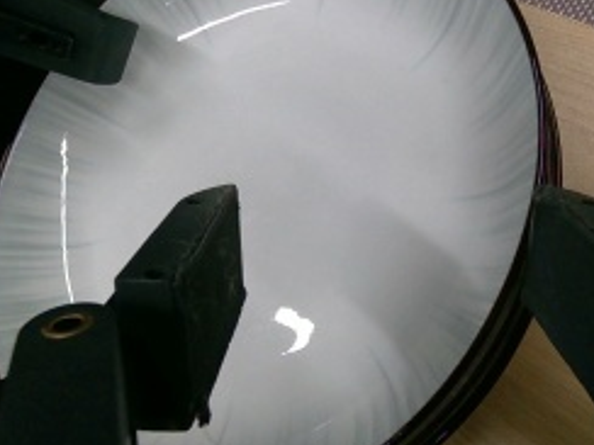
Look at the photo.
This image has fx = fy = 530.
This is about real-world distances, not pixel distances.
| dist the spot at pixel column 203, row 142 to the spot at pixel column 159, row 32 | 4.4 centimetres |
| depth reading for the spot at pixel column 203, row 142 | 20.1 centimetres |
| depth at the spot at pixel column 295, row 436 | 14.1 centimetres |
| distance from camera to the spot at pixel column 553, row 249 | 8.4 centimetres |
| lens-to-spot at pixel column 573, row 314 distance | 8.0 centimetres |
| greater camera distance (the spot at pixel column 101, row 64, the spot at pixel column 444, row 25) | The spot at pixel column 101, row 64 |
